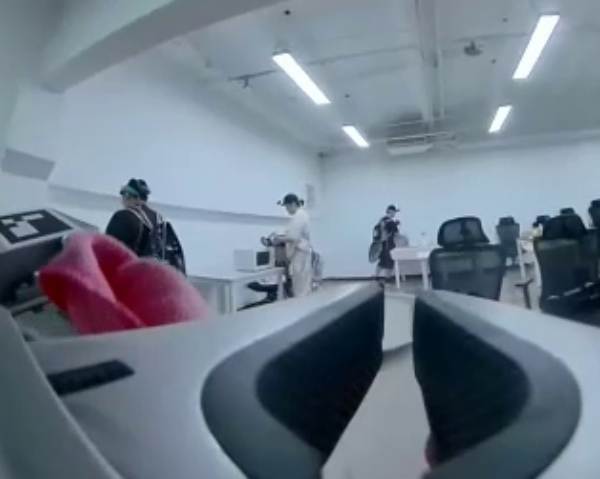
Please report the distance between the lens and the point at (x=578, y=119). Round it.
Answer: 127 in.
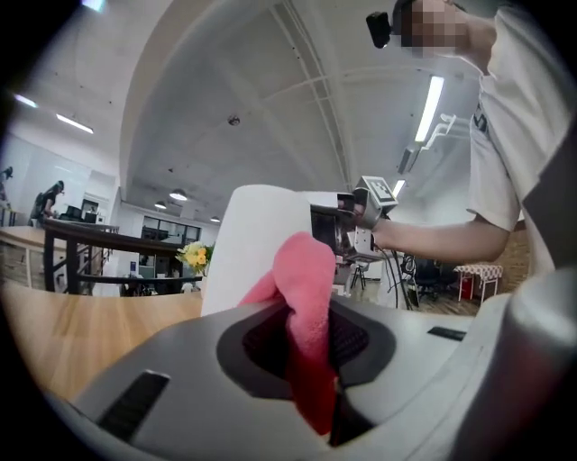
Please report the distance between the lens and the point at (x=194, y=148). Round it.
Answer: 112 in.
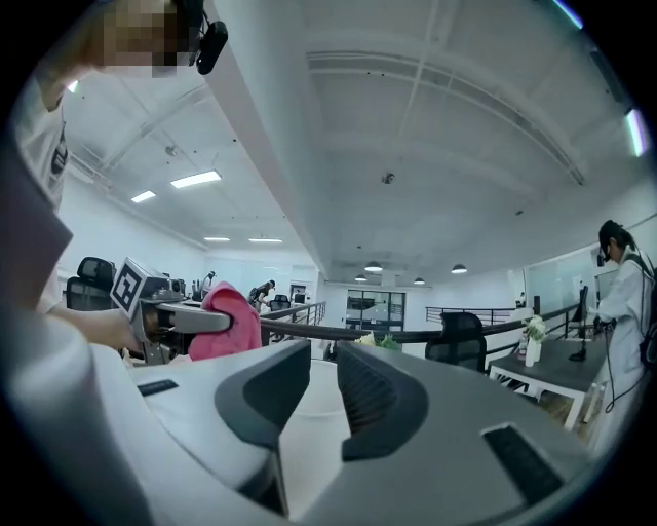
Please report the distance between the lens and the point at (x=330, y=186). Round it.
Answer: 123 in.
